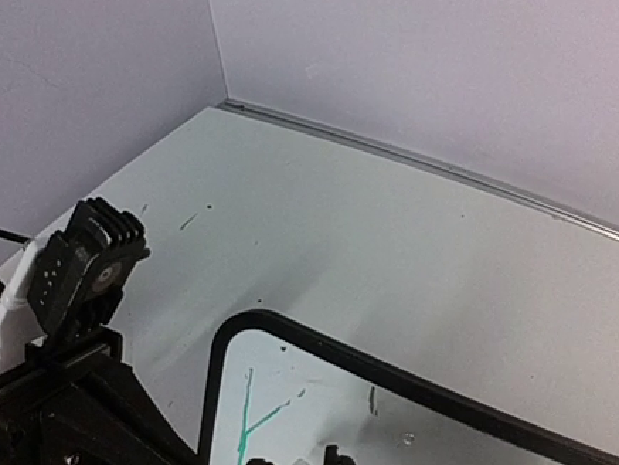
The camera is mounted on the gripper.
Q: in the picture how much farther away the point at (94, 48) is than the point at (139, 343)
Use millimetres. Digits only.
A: 122
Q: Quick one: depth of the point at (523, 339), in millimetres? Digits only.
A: 349
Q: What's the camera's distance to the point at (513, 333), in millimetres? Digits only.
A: 355
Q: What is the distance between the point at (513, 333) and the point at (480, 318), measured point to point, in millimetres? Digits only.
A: 30
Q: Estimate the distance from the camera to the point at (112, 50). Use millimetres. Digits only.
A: 526
